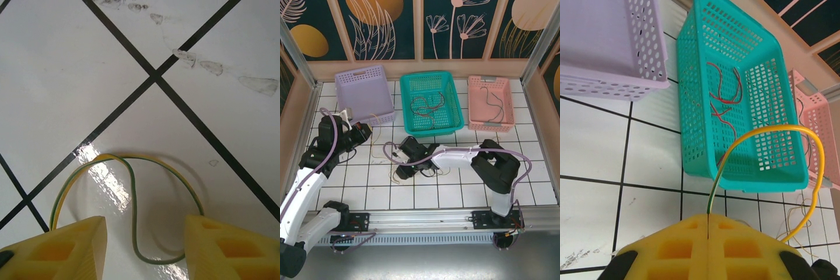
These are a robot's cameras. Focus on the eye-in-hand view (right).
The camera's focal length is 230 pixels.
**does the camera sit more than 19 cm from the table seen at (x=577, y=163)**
Yes.

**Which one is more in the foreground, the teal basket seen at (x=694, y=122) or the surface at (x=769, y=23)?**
teal basket seen at (x=694, y=122)

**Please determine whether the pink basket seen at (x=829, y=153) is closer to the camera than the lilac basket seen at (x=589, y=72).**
No.

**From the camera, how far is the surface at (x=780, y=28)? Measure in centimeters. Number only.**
60.6

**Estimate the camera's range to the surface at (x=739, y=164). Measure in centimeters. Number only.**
48.0

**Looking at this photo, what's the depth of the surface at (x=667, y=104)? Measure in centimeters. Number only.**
40.5

